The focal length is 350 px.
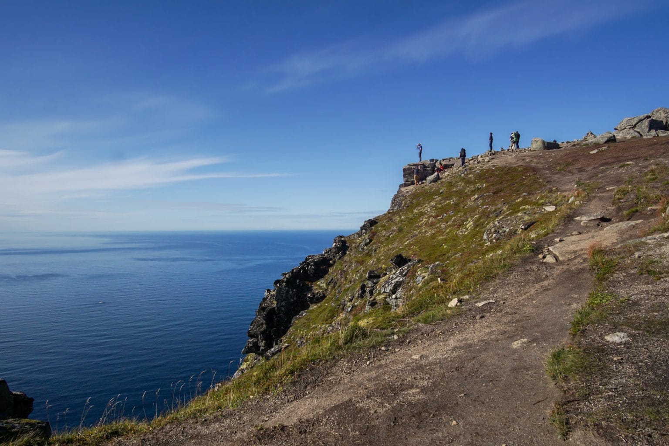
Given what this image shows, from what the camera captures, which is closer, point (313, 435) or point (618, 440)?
point (618, 440)

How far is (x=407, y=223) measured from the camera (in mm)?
54344

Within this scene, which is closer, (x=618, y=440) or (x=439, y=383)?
(x=618, y=440)

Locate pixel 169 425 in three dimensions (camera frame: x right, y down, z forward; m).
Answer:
(-4.66, 5.70, 9.76)

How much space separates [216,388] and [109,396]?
207ft

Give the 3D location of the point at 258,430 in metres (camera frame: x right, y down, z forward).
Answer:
(-1.89, 5.18, 8.63)

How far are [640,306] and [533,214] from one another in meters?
19.4

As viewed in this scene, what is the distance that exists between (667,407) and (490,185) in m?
46.5

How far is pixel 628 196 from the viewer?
2348 centimetres

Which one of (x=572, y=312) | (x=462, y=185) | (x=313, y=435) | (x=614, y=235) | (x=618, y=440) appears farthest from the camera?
(x=462, y=185)

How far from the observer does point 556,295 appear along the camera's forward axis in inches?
556

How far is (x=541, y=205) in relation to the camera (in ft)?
102

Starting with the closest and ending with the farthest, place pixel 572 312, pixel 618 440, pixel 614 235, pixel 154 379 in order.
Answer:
pixel 618 440 → pixel 572 312 → pixel 614 235 → pixel 154 379

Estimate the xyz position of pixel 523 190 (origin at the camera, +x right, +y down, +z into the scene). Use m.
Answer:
(22.14, -3.80, 40.62)

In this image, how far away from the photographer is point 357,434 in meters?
7.90

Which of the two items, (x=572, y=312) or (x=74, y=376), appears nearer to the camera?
(x=572, y=312)

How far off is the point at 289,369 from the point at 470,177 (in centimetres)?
5299

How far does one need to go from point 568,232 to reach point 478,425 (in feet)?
58.8

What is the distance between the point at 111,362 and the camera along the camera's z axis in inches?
3098

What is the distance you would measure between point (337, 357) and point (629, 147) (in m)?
53.5

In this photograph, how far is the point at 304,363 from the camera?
1230cm

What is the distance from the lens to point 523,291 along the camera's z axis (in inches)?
611

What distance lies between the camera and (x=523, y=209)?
104 feet
